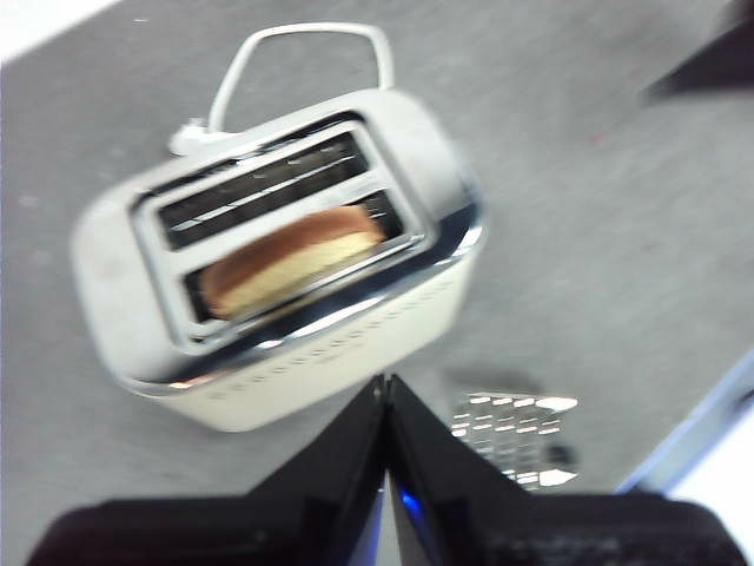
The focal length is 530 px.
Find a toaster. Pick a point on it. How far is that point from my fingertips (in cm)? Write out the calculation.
Where the fingertips would meet: pixel (390, 412), depth ≈ 12.3 cm
Toaster: pixel (368, 147), depth ≈ 35.6 cm
Forward = object depth − fingertip depth = 35.6 − 12.3 = 23.3 cm
Right of the fingertips ≈ -1.3 cm
Down from the fingertips ≈ -12.0 cm
Distance = √(forward² + right² + down²) = √(23.3² + (-1.3)² + (-12.0)²) = 26.2 cm
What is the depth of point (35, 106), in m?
0.61
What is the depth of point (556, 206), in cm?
54.5
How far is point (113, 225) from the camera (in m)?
0.34
